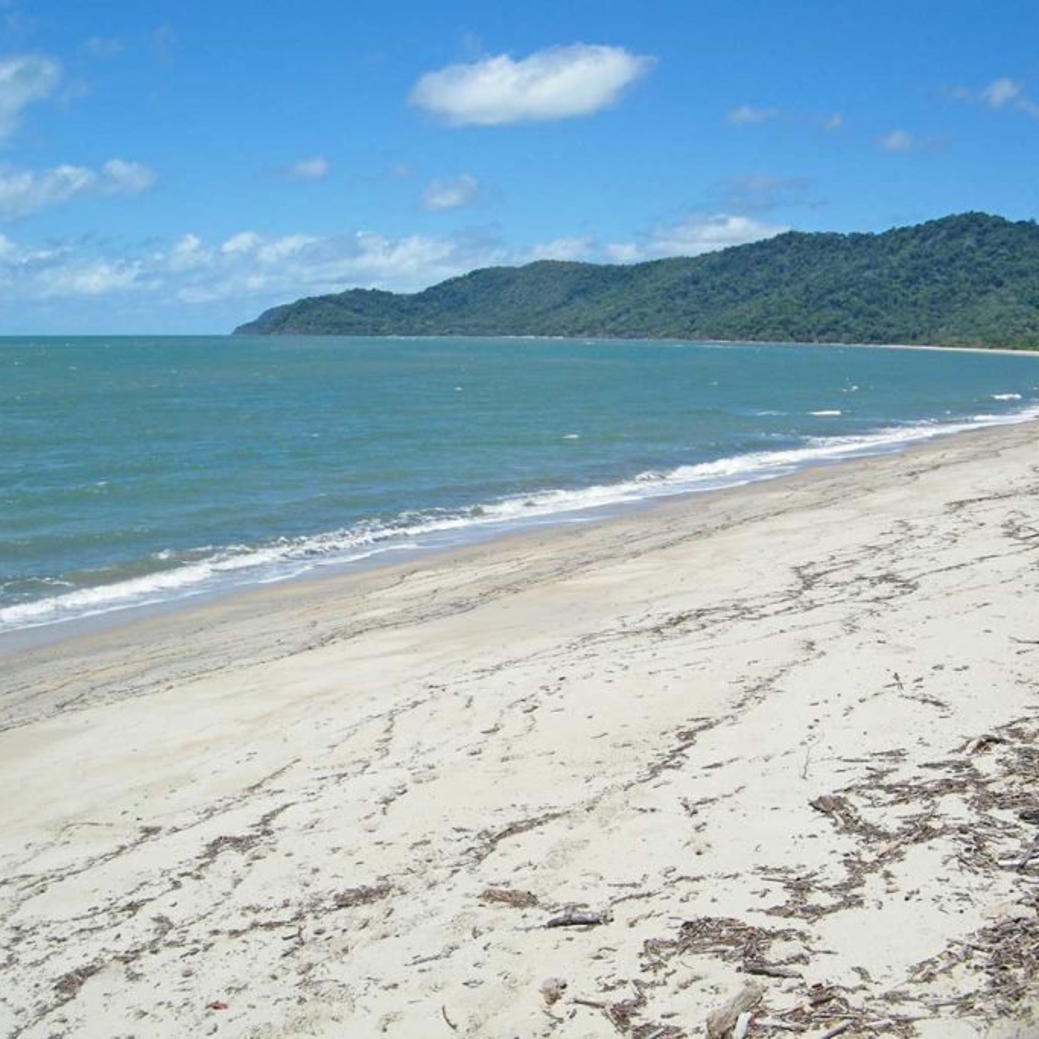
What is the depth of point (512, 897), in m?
5.402
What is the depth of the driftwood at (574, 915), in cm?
509.4
